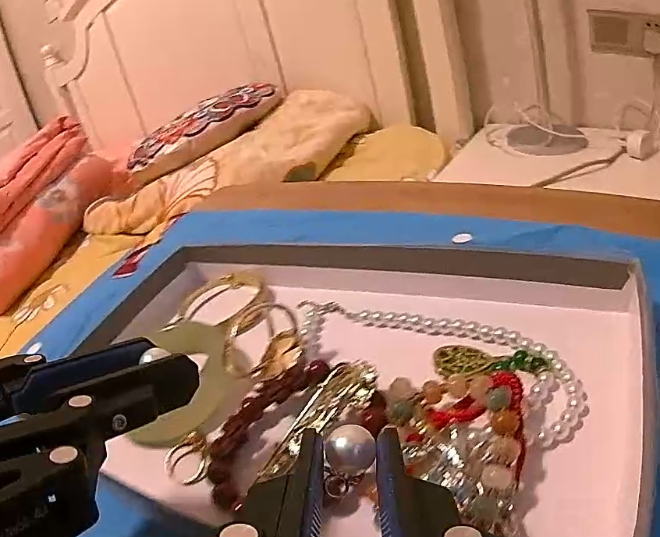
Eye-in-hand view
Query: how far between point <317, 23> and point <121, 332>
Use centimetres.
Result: The distance is about 94.2 centimetres.
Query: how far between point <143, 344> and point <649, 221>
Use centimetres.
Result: The distance is about 31.3 centimetres.
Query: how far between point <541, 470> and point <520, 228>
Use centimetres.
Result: The distance is about 17.0 centimetres.
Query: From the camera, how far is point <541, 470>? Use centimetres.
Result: It's about 15.7 centimetres away.
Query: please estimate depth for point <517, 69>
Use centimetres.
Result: Around 88.1 centimetres.
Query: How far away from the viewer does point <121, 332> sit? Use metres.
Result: 0.289 metres or so.
